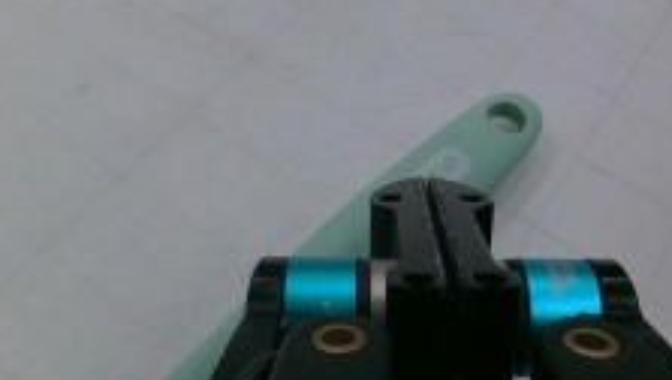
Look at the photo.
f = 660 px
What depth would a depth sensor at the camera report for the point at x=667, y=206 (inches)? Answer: 5in
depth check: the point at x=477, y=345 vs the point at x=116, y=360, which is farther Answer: the point at x=116, y=360
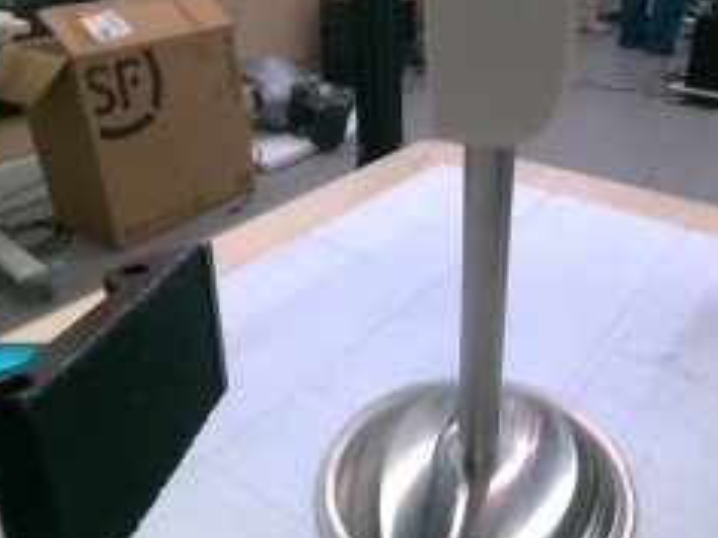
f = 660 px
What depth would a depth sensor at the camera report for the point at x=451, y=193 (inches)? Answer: 24in
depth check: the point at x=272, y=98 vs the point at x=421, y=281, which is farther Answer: the point at x=272, y=98
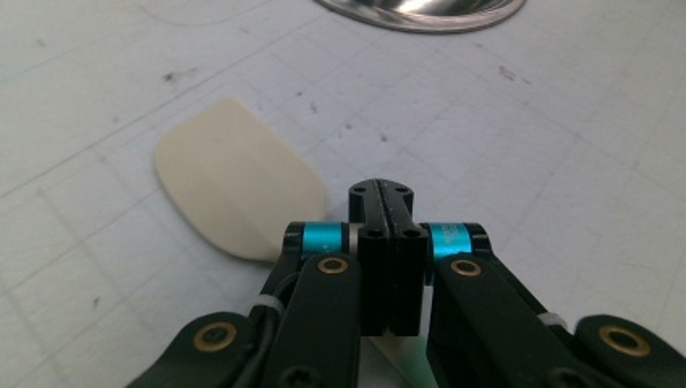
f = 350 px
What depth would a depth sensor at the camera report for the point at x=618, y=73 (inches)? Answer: 7in
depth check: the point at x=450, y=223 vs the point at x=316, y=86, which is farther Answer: the point at x=316, y=86
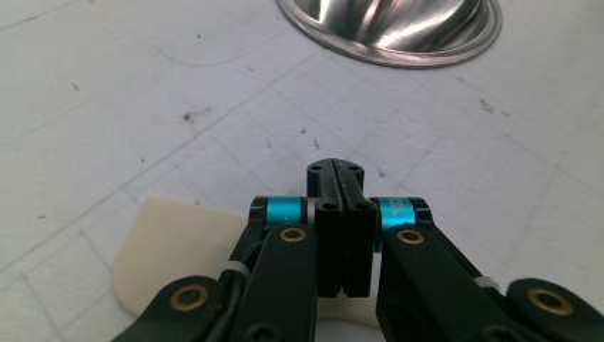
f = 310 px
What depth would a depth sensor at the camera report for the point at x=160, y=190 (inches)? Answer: 5in
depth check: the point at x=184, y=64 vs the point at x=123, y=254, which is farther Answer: the point at x=184, y=64
